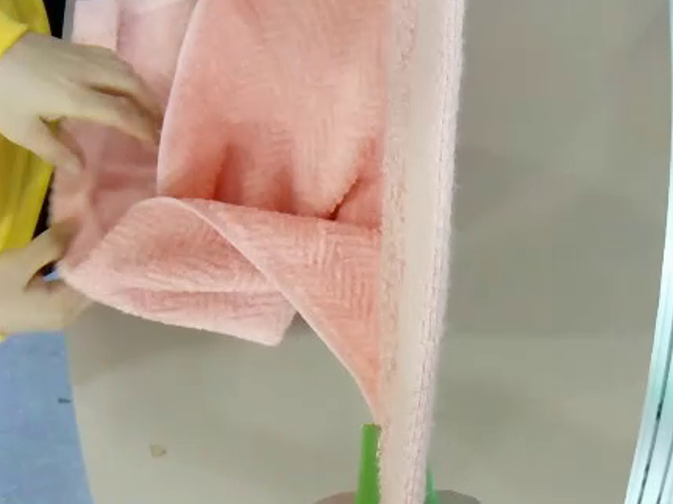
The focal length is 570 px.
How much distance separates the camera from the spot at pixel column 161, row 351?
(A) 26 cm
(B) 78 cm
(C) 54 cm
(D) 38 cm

C

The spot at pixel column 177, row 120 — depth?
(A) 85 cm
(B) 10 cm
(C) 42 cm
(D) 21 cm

C

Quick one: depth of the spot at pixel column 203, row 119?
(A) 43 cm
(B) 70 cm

A

